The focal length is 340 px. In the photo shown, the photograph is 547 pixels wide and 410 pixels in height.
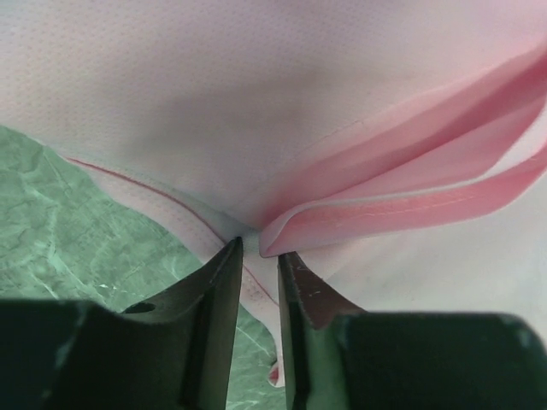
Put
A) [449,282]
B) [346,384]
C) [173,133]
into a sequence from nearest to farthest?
[346,384] → [173,133] → [449,282]

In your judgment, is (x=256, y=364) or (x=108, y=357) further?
(x=256, y=364)

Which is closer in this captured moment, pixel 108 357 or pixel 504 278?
pixel 108 357

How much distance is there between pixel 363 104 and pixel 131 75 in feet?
0.270

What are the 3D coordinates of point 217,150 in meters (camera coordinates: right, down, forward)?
(-0.021, -0.021, 0.127)

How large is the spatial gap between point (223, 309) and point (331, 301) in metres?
0.027

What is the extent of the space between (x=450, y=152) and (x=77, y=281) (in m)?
0.174

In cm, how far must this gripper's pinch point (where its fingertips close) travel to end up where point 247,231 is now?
0.9

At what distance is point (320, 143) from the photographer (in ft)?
0.441

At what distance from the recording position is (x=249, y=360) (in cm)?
20.6

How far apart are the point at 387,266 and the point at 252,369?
109 millimetres

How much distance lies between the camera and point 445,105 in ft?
0.440

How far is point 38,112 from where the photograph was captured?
10.0cm

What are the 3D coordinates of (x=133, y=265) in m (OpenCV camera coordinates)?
(-0.061, 0.026, 0.148)

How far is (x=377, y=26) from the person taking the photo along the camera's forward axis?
0.109 m

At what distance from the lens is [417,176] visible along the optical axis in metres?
0.147

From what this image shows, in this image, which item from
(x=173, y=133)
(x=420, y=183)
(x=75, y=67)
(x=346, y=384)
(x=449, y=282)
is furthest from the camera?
(x=449, y=282)

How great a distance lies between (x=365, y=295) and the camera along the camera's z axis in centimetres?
18.3

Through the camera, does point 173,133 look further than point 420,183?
No

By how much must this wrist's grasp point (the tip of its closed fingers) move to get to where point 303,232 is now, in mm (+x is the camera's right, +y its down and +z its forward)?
(20, -6, 0)

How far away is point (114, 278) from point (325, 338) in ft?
0.467

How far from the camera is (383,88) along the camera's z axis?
0.124m

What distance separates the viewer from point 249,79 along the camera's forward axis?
0.111m

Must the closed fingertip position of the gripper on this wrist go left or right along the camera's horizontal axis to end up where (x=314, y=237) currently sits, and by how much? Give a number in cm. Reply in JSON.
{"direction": "right", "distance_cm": 2.5}

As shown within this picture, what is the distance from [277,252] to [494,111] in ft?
0.356

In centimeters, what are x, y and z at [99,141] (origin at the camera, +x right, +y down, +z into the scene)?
(-5.8, -2.2, 11.1)

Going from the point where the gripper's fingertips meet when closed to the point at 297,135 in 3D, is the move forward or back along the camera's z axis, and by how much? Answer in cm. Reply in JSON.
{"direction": "back", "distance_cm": 2.0}
